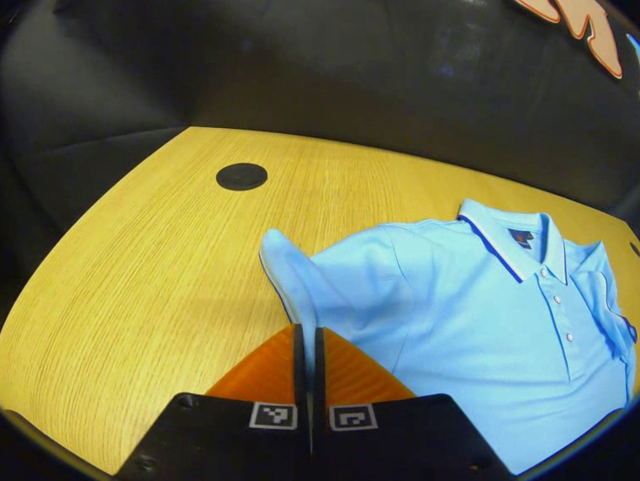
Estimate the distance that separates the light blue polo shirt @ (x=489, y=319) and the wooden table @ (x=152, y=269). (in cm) 25.6
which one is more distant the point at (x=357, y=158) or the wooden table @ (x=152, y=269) point at (x=357, y=158)
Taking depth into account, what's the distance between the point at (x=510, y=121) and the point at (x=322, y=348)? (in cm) 38.4
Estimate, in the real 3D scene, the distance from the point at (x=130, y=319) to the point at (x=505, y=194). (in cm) 44.3
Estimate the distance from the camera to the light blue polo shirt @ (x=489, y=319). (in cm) 17.3
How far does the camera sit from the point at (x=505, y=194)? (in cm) 31.2
